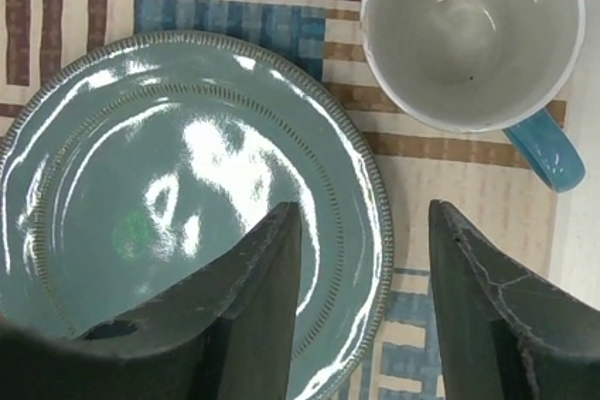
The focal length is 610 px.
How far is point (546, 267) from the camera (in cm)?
32.6
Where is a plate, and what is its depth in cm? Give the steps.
Pixel: (183, 130)
Edge pixels: (4, 138), (389, 275)
Size in pixels = √((389 - 4)² + (275 - 138)²) = 409 px
True size ≈ 21.5 cm
Depth = focal length × true size / size in pixels = 610 × 21.5 / 409 = 32.1 cm
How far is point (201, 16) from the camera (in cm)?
32.9
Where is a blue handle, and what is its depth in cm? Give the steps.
Pixel: (537, 134)
Edge pixels: (531, 164), (567, 137)
Size in pixels = √((567 - 531)² + (164 - 137)²) = 45 px
True size ≈ 1.7 cm
Depth = focal length × true size / size in pixels = 610 × 1.7 / 45 = 23.0 cm
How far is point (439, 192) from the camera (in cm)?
33.0
